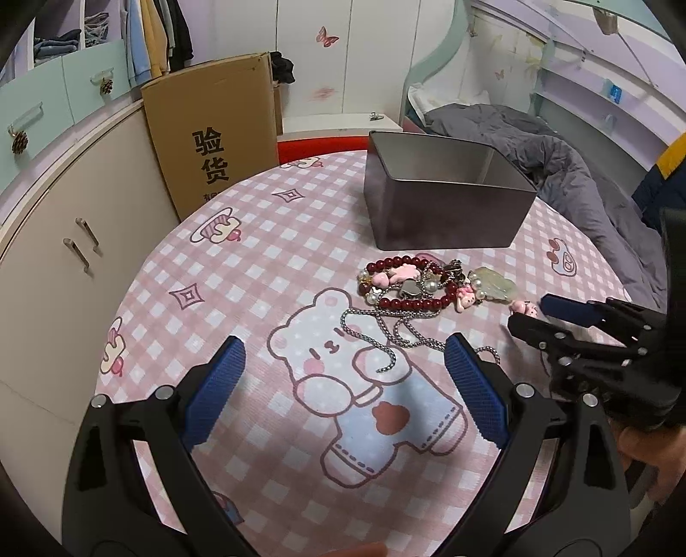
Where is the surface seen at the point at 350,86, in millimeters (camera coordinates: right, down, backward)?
(30, -1041, -1294)

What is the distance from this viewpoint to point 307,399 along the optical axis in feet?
0.45

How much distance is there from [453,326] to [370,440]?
9.6cm

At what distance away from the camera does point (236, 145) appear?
0.79m

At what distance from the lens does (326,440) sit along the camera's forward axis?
121mm

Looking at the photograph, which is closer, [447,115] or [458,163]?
[458,163]

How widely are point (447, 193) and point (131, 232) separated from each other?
849 mm

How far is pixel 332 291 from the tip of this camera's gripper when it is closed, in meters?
0.06

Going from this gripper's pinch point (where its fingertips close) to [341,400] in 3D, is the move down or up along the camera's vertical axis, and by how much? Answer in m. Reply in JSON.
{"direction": "down", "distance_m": 0.043}

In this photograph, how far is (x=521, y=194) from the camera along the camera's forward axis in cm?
17.8

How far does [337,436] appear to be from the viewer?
122mm

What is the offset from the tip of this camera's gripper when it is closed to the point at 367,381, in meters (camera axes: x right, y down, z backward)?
(0.014, 0.034, -0.015)

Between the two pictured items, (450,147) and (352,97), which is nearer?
(450,147)

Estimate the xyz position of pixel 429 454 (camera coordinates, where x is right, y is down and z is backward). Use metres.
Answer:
(0.047, 0.106, -0.114)

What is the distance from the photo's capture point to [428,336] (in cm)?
16.6

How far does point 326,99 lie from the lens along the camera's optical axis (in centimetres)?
133.6

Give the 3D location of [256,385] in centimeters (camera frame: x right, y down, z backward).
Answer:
(-5.2, 7.2, -13.9)

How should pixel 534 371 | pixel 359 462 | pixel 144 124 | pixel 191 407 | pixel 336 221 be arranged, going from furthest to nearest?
pixel 144 124, pixel 336 221, pixel 534 371, pixel 359 462, pixel 191 407

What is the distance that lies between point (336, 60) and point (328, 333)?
1549mm

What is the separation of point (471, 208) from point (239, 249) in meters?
0.19

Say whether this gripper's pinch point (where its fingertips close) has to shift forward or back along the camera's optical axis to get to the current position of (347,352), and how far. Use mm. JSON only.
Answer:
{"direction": "forward", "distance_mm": 27}

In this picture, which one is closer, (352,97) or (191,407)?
(191,407)

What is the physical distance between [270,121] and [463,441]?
3.109 ft

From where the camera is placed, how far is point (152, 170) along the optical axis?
2.371ft

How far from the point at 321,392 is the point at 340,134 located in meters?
1.32

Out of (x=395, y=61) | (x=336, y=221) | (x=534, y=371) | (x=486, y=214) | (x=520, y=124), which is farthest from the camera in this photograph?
(x=395, y=61)

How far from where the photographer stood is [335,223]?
0.776 ft
